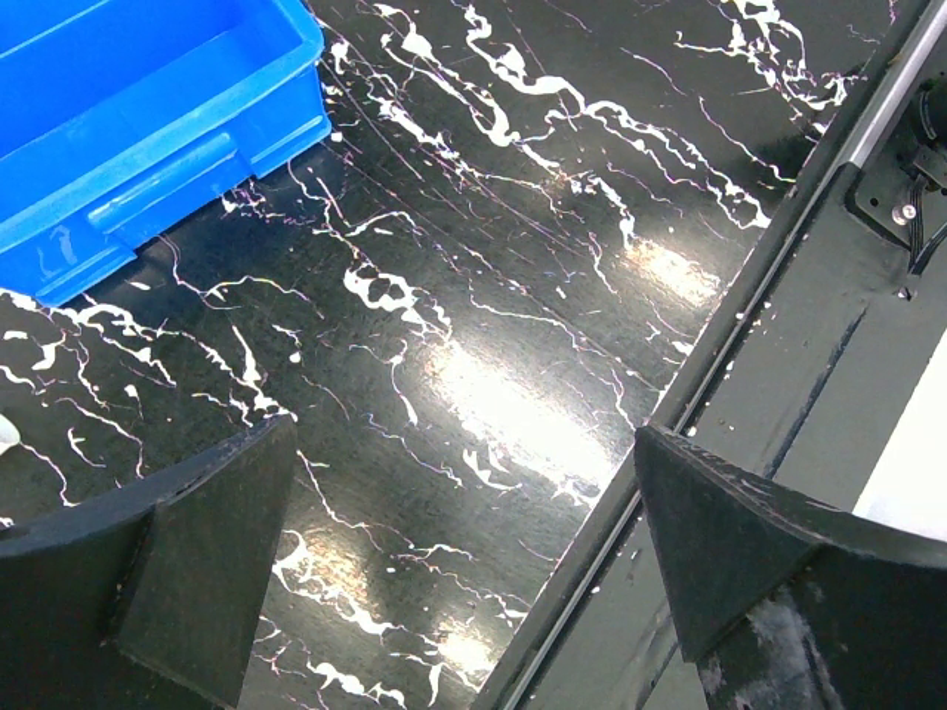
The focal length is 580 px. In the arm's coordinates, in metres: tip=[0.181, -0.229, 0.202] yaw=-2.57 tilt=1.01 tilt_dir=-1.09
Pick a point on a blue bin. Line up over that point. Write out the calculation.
Blue bin: pixel (142, 104)
Spot straight below the gripper: (424, 437)
Gap right in the image ≈ -0.168 m
Gap up in the image ≈ 0.189 m
Image right, in the arm's axes = (cos(yaw), sin(yaw)) = (cos(-2.57), sin(-2.57)) = (-0.841, -0.541)
Image up, in the arm's axes = (-sin(yaw), cos(yaw)) = (0.541, -0.841)
Move = gap right × image right + gap up × image up = -0.168 × (-0.841, -0.541) + 0.189 × (0.541, -0.841) = (0.244, -0.068) m
New position = tip + move = (0.181, -0.229) + (0.244, -0.068) = (0.425, -0.297) m
Distance to move = √(0.244² + (-0.068)²) = 0.253 m
Lined up before the move (within 0.02 m)? 0.253 ≥ 0.02, so no
